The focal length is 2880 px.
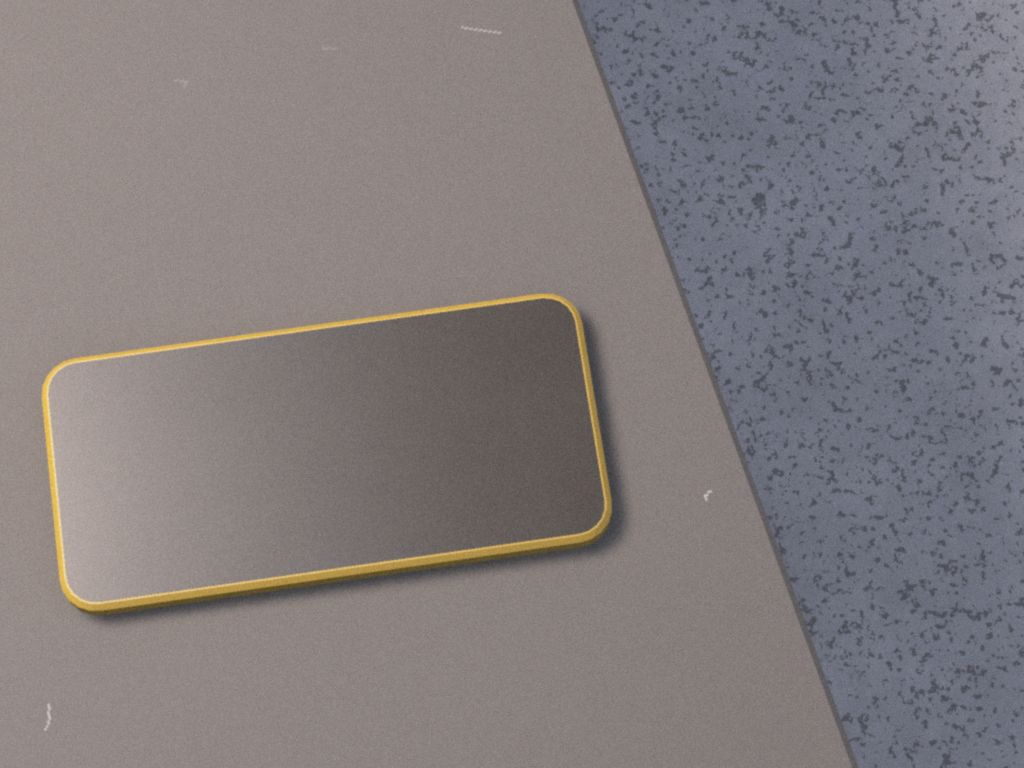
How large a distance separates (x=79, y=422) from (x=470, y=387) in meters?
0.109

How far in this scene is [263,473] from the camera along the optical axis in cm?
79.6

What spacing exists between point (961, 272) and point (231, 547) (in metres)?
0.754

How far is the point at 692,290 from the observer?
146.9 centimetres

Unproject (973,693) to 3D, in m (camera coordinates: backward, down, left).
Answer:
(-1.399, 0.150, -0.224)

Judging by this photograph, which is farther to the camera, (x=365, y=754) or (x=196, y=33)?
(x=196, y=33)

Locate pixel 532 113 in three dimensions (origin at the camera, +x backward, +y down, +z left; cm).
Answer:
(-84.0, -7.9, -0.6)

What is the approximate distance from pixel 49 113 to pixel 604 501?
0.659 feet

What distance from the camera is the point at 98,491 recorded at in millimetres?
795

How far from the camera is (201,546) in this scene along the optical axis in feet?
2.589

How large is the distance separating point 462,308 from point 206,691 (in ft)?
0.422

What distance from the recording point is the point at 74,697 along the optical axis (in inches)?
30.87

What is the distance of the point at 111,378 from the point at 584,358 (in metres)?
0.132

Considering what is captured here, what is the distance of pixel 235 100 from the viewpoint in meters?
0.842

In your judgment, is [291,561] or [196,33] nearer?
[291,561]

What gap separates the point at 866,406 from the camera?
1.448 metres

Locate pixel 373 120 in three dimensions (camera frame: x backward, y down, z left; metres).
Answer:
(-0.840, -0.077, 0.040)

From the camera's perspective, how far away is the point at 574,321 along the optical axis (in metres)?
0.810

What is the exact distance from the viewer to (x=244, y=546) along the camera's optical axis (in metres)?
0.789

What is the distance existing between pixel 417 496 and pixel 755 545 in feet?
0.309
